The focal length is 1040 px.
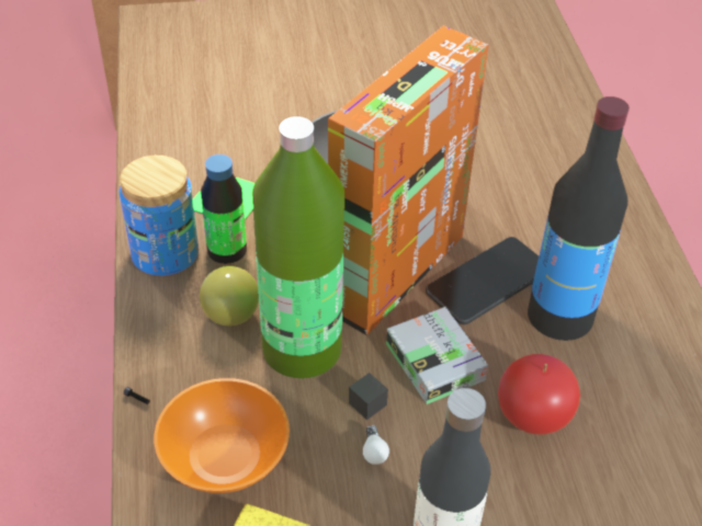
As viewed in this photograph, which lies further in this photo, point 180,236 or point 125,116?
point 125,116

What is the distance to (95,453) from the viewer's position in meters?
2.151

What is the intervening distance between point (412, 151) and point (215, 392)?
0.320 m

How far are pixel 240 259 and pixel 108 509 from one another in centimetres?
101.6

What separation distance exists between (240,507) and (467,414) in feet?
1.006

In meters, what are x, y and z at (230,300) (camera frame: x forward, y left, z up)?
(1.128, 0.130, -0.041)

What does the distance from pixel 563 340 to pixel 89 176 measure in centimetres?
185.3

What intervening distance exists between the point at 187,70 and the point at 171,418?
2.083 feet

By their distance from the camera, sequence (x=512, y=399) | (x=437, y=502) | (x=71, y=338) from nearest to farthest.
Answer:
1. (x=437, y=502)
2. (x=512, y=399)
3. (x=71, y=338)

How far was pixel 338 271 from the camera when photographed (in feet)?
3.401

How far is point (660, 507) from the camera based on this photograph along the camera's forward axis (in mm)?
1023

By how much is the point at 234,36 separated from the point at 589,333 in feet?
2.391

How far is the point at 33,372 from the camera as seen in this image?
7.523 ft

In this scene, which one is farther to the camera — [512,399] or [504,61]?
[504,61]

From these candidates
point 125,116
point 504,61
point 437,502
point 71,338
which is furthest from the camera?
point 71,338

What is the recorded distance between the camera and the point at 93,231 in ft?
8.528

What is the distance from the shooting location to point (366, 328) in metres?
1.157

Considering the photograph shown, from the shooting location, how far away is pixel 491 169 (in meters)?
1.368

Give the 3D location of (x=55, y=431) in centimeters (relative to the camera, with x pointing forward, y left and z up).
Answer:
(218.7, 62.3, -35.5)

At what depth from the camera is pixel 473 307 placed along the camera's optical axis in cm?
118.9

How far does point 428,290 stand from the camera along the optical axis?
1206 mm

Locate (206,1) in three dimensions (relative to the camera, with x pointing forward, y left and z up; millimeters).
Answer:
(1633, 227, 411)
